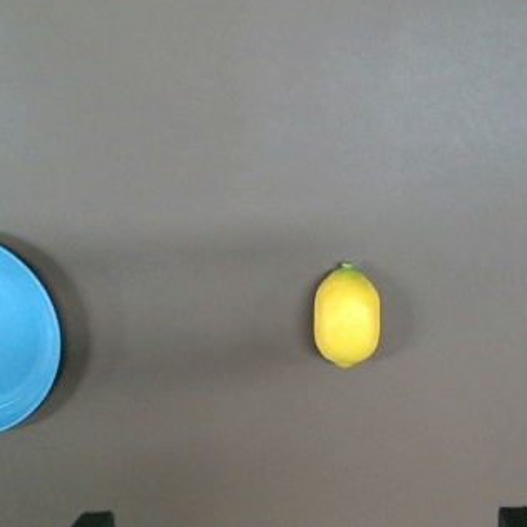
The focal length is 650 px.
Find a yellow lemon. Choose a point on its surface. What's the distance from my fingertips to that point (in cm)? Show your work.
Where the fingertips would meet: pixel (309, 517), depth ≈ 16.4 cm
Yellow lemon: pixel (345, 300), depth ≈ 55.3 cm
Ahead = object depth − fingertip depth = 55.3 − 16.4 = 38.9 cm
Right of the fingertips ≈ 0.5 cm
Down from the fingertips ≈ -4.4 cm
Total distance = √(ahead² + right² + down²) = √(38.9² + 0.5² + (-4.4)²) = 39.2 cm
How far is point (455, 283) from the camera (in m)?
0.607
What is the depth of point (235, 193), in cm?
59.3
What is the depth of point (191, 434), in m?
0.634
